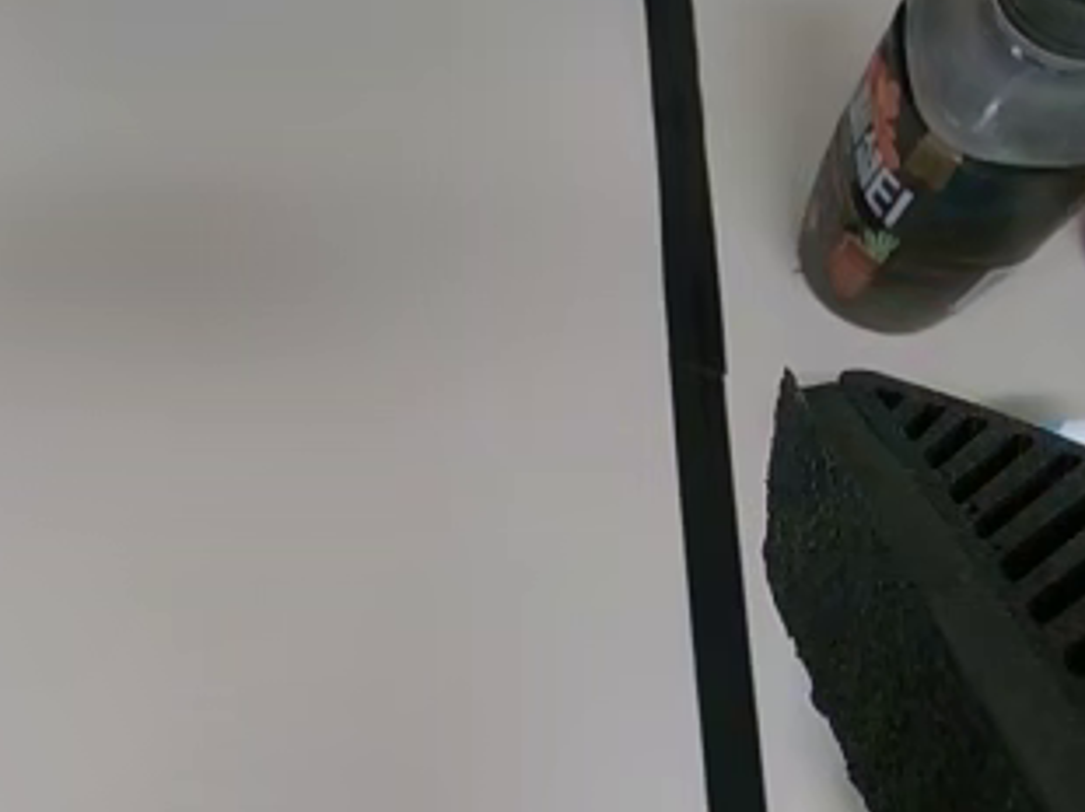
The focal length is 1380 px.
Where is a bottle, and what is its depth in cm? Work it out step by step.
Position in the image: (999, 103)
Endpoints: (894, 18), (1082, 206)
Span in the image = sqrt((1082 - 894)^2 + (206 - 18)^2) = 266 px
Physical span: about 7.8 cm
Distance = focal length * physical span / span in the image = 1380 * 7.8 / 266 = 40.5 cm
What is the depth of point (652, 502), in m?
0.457
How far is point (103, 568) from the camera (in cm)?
44.4
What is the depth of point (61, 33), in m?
0.531
